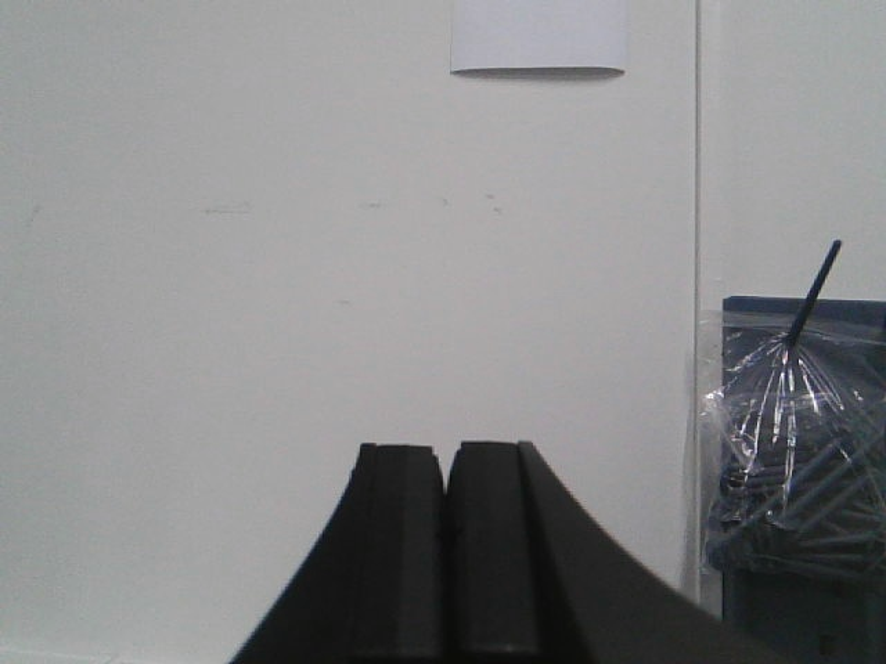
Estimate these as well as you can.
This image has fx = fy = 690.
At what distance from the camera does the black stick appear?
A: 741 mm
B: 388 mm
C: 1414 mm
A
